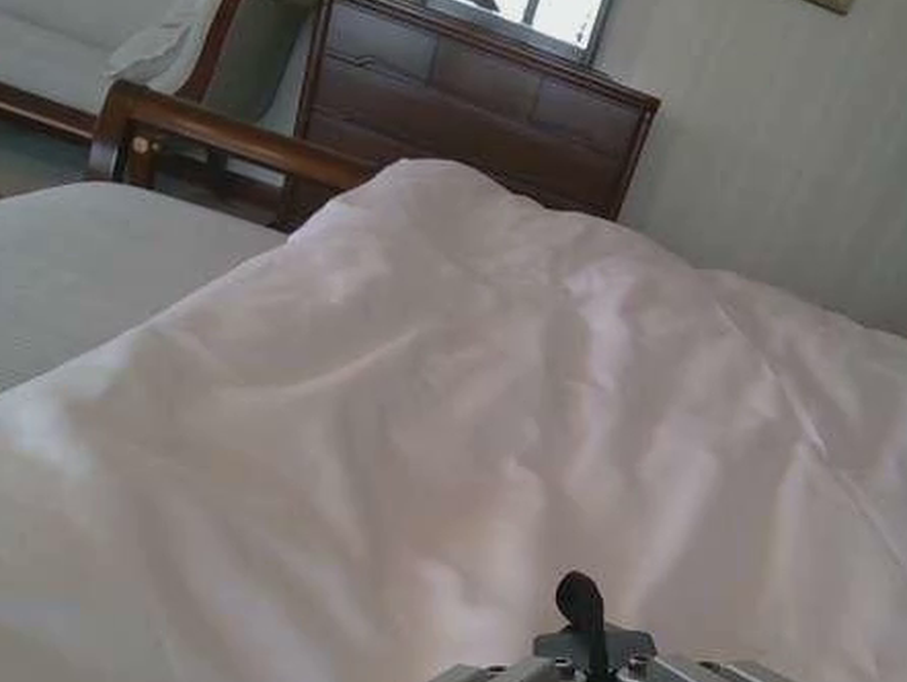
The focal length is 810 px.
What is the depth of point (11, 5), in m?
2.86
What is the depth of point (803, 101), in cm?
319.2
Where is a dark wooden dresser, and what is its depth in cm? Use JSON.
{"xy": [405, 81], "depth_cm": 268.5}
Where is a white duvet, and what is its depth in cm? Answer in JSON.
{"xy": [323, 485], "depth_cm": 34.5}
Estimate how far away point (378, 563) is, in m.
0.32
